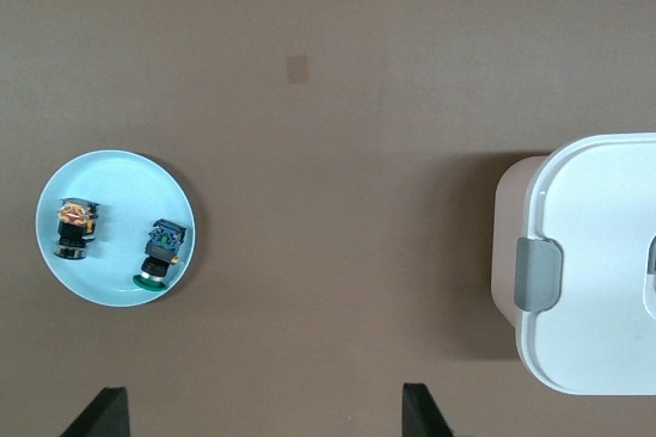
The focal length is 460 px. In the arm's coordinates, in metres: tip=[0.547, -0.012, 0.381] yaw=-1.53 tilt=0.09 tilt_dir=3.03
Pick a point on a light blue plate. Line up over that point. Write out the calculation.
Light blue plate: at (135, 192)
Where the gripper would land: (293, 213)
Offset right in the picture ≈ -0.183 m
Offset up in the picture ≈ 0.029 m
Picture right, in the arm's axes = (cos(yaw), sin(yaw)) = (cos(-1.53), sin(-1.53)) = (0.041, -0.999)
Picture up, in the arm's axes = (-sin(yaw), cos(yaw)) = (0.999, 0.041)
Move = offset right * picture right + offset up * picture up = -0.183 * (0.041, -0.999) + 0.029 * (0.999, 0.041) = (0.021, 0.184) m
New position = tip + move = (0.547, -0.012) + (0.021, 0.184) = (0.568, 0.172) m
Length of the move = sqrt(0.021^2 + 0.184^2) = 0.185 m
Lined up before the move (within 0.02 m)? 0.185 >= 0.02, so no
